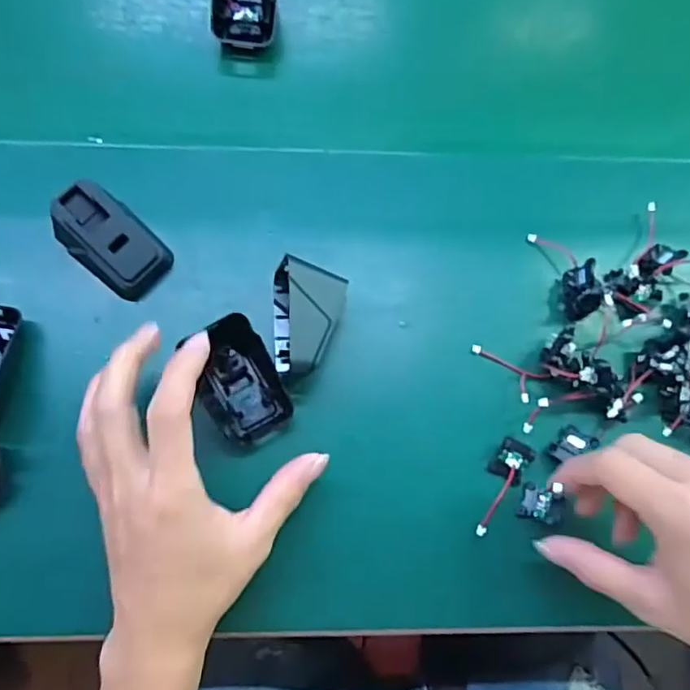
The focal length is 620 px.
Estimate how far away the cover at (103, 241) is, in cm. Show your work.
Endpoints: (59, 194), (155, 285)
Physical size ≈ 7.8 cm
Size in pixels = sqrt((155 - 59)^2 + (285 - 194)^2) = 132 px
Distance = focal length * physical size / size in pixels = 620 * 7.8 / 132 = 36.6 cm
